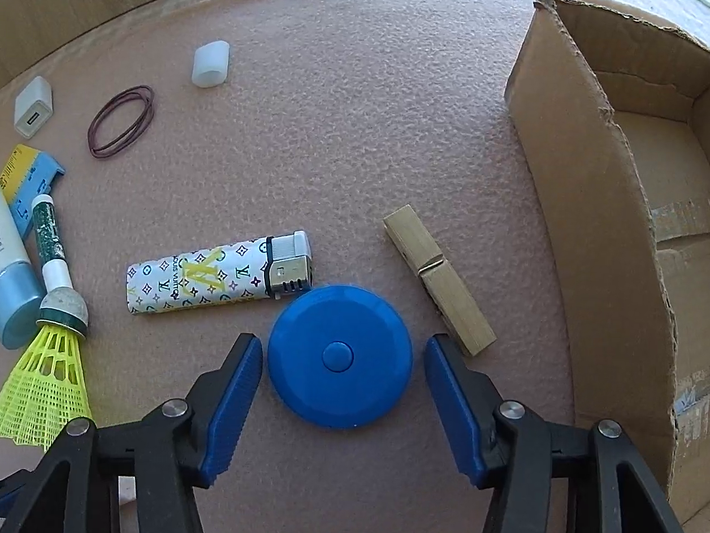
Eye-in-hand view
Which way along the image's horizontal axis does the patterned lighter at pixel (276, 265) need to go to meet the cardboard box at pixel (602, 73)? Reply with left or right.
right
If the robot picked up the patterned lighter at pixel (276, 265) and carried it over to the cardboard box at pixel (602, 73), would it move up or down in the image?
up
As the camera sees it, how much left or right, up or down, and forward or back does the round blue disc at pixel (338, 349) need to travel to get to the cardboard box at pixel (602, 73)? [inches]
5.2 to the right; 4.7 up; 0.4 forward
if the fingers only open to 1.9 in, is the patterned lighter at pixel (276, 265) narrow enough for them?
yes
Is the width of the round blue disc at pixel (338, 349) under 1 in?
no
